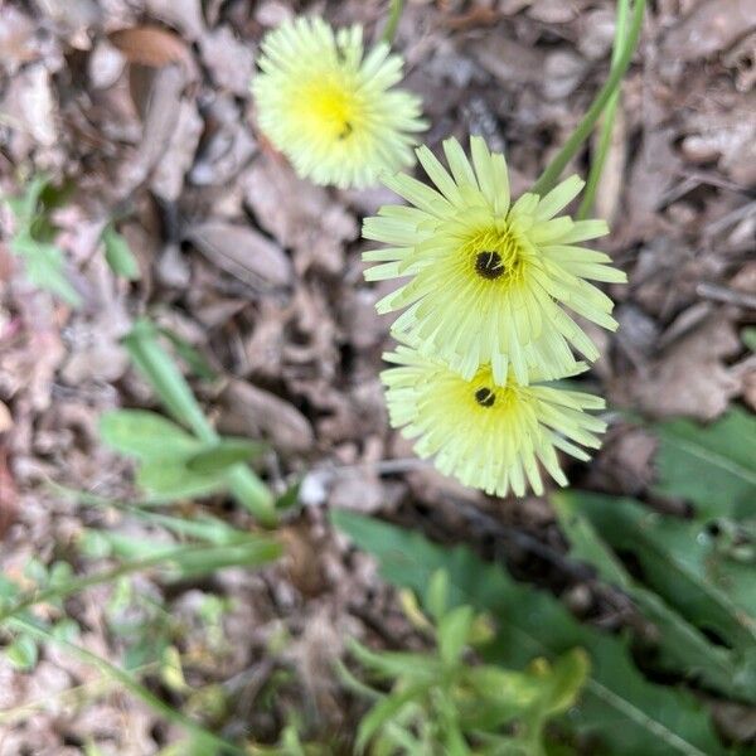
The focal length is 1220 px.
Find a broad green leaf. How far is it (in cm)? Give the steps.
Location: (192, 413)
Endpoints: (131, 330), (275, 524)
Size in the image = sqrt((275 - 131)**2 + (524 - 330)**2) = 242 px
True size ~ 6.0 cm
Depth = focal length * true size / size in the image = 1220 * 6.0 / 242 = 30.2 cm
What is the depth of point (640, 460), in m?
0.29
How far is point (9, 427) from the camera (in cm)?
32.1
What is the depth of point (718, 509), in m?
0.28
